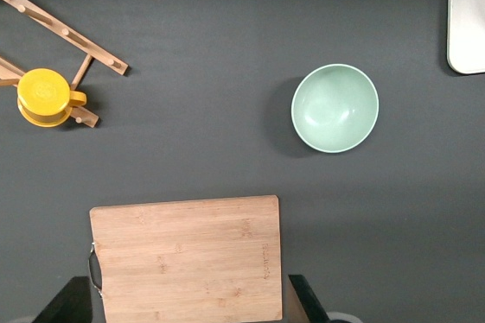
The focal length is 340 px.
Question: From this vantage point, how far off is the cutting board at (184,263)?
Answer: Around 604 millimeters.

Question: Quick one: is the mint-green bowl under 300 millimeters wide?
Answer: Yes.

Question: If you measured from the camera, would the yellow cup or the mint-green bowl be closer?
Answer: The yellow cup.

